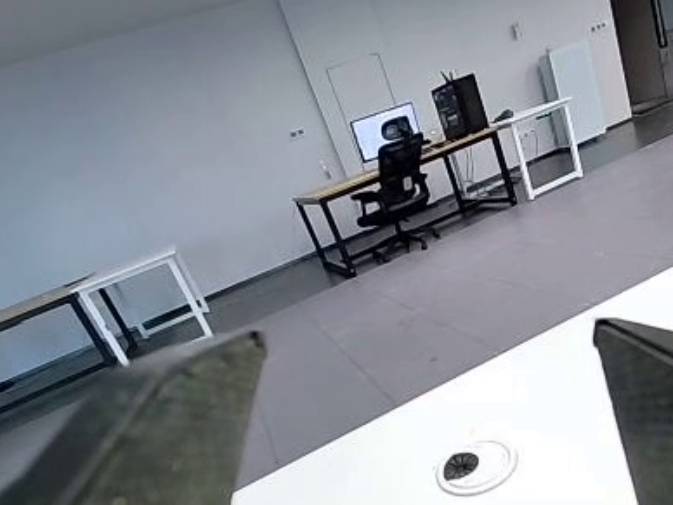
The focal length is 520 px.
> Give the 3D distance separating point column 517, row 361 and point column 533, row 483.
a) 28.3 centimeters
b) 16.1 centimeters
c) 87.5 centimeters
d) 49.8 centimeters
b)
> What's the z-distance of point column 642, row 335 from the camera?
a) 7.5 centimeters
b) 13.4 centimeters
a)
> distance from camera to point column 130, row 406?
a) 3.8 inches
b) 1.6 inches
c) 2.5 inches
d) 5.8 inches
c)
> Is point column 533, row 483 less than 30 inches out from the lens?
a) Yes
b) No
a)
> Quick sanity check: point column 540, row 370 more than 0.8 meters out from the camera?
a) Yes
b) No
b)
